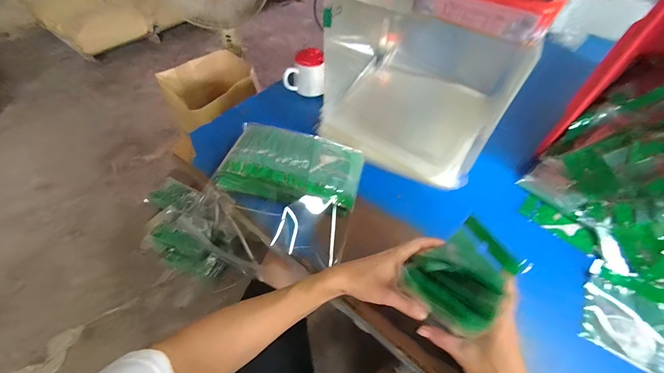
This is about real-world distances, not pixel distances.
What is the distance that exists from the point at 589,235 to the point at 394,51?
62.3 centimetres

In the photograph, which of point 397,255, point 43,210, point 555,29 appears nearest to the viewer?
point 397,255

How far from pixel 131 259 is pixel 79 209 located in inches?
16.45

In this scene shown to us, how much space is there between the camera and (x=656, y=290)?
0.44m

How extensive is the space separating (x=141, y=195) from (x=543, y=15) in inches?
68.82

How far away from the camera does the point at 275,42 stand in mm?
2261

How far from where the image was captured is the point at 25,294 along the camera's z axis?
1.24 meters

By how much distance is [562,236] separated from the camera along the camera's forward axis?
52.1cm

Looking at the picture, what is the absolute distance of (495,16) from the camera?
1.267ft

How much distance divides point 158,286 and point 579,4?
188.8 centimetres

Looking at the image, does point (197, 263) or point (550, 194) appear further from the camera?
point (197, 263)

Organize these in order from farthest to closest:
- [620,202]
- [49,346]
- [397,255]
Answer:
1. [49,346]
2. [620,202]
3. [397,255]

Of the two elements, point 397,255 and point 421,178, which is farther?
point 421,178

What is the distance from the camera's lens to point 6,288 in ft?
4.01

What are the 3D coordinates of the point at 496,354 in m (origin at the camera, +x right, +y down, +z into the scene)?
(0.194, 0.198, 0.332)

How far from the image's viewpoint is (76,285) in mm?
1307

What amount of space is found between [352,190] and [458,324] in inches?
11.46

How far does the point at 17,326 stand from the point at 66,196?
25.04 inches

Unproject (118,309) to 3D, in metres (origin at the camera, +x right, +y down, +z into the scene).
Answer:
(-0.876, 0.506, 1.158)

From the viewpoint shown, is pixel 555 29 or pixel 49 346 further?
pixel 49 346

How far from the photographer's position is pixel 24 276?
1.26 metres

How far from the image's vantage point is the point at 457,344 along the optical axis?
0.36 m

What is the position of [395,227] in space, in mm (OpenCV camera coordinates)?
(119, 77, 528)
